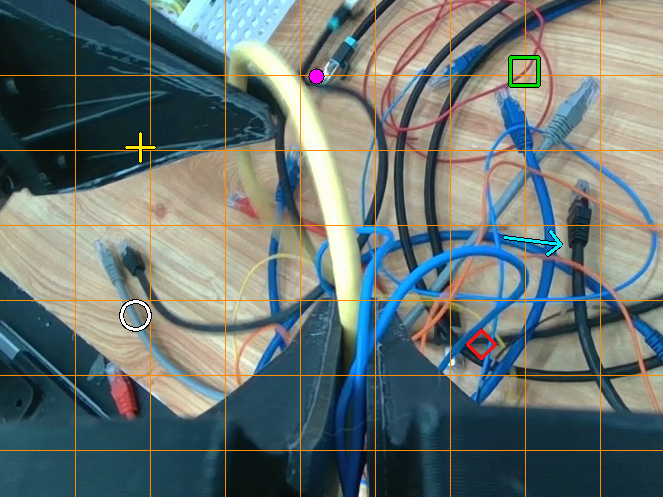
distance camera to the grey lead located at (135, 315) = 441 mm
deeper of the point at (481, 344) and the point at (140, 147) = the point at (481, 344)
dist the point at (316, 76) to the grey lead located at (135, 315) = 226 mm
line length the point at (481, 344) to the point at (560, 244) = 74 mm
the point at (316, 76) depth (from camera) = 452 mm
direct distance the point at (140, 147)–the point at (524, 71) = 270 mm
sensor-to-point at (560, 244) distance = 334 mm
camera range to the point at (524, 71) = 378 mm
